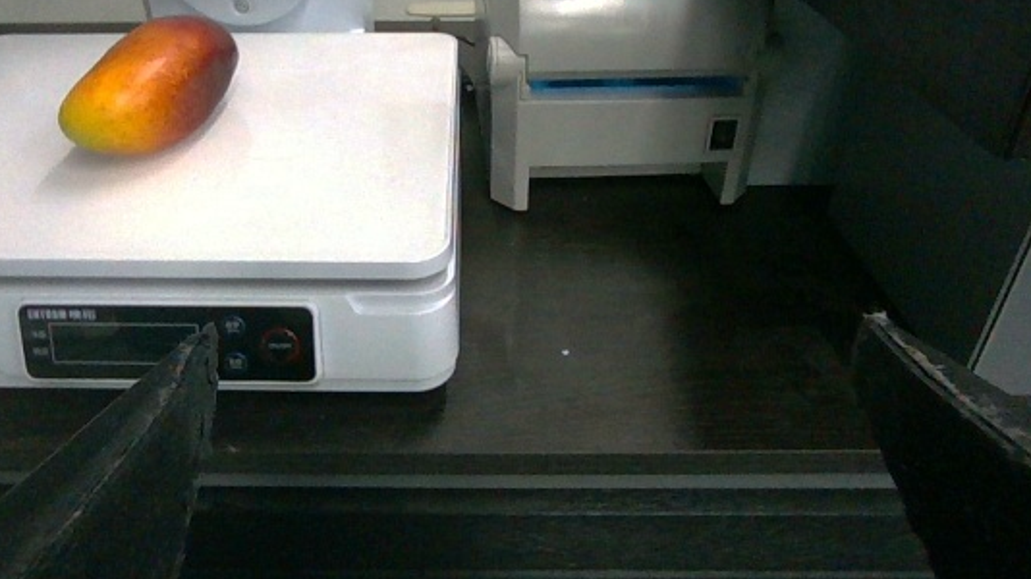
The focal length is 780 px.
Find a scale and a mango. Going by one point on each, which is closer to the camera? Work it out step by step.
Scale: pixel (12, 278), depth ~ 33.9 cm
Mango: pixel (159, 83), depth ~ 39.1 cm
Comparison: 33.9 < 39.1
Closer: scale
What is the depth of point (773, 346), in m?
0.414
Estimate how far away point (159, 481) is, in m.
0.084
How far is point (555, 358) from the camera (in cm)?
40.8
